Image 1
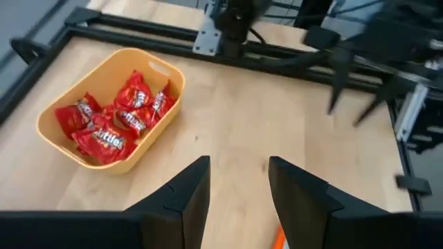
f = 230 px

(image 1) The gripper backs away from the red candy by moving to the right.
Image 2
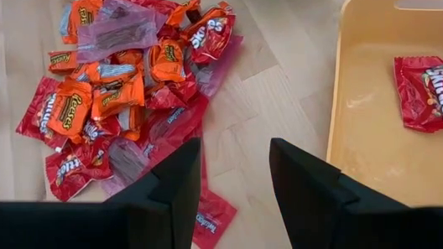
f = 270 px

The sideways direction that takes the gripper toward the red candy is right.
